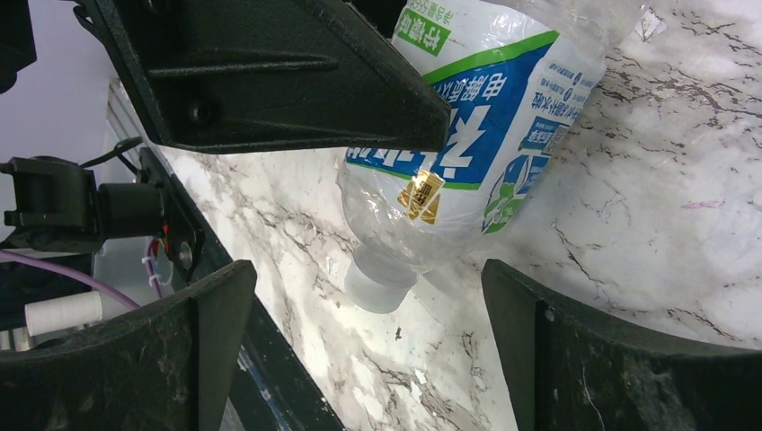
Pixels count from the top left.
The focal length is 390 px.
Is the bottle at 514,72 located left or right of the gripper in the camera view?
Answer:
right
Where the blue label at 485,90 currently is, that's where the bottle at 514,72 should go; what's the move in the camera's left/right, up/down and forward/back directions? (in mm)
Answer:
left by 7, then down by 4, then forward by 4
